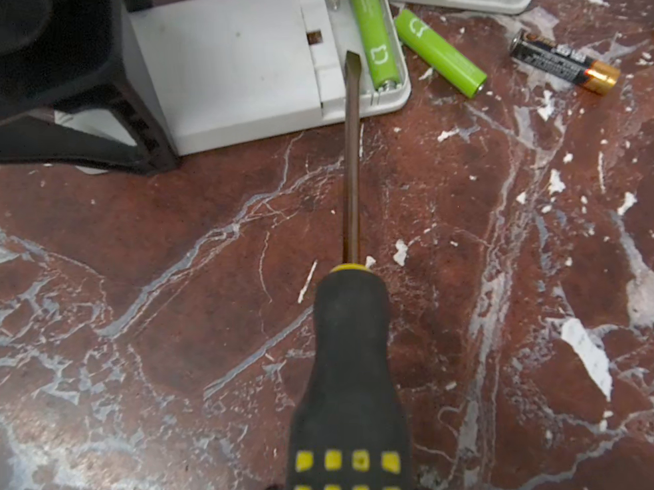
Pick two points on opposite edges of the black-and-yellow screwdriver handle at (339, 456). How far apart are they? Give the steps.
True size ≈ 2.0 cm
Endpoints: (289, 459), (408, 453)
Apparent size = √((408 − 289)² + (459 − 453)²) = 119 px
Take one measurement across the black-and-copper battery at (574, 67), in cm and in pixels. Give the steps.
True size ≈ 4.4 cm
Endpoints: (512, 41), (616, 84)
Apparent size = √((616 − 512)² + (84 − 41)²) = 113 px
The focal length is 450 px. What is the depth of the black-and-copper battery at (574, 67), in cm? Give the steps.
Depth = focal length × true size ÷ apparent size = 450 × 4.4 ÷ 113 = 17.5 cm
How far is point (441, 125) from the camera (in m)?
0.18
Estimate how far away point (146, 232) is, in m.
0.17
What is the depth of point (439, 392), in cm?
15.5
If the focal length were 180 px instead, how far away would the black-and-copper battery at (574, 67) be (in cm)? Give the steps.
Depth = focal length × true size ÷ apparent size = 180 × 4.4 ÷ 113 = 7.0 cm
